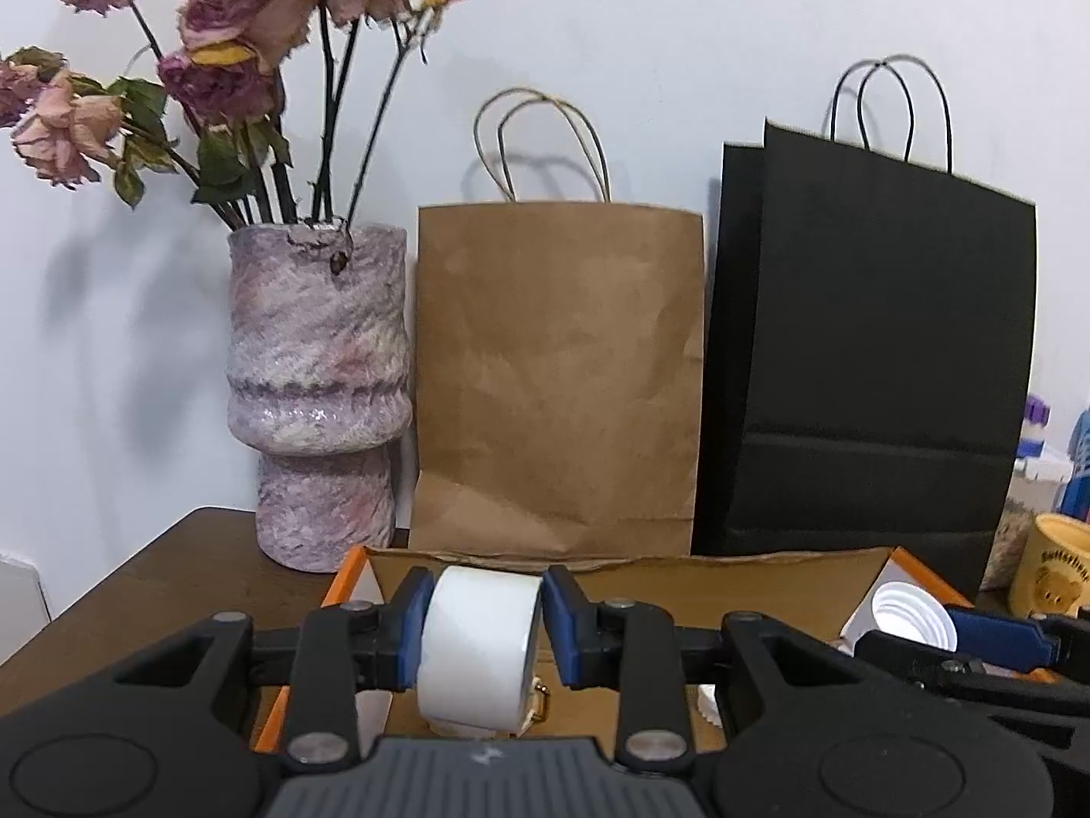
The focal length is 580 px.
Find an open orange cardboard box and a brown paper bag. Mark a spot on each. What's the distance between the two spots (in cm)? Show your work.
Open orange cardboard box: at (648, 567), depth ≈ 29.1 cm
Brown paper bag: at (559, 378), depth ≈ 37.8 cm
Offset in the image plane ≈ 11.4 cm
Depth offset = 37.8 − 29.1 = 8.7 cm
Distance = √(offset in the image plane² + depth offset²) = √(11.4² + 8.7²) = 14.3 cm
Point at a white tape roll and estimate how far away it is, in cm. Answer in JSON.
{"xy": [478, 652], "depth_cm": 11.4}
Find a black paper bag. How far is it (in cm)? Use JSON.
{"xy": [872, 370], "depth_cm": 31.0}
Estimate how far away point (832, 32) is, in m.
0.336
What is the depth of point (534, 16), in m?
0.367
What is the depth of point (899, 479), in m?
0.322
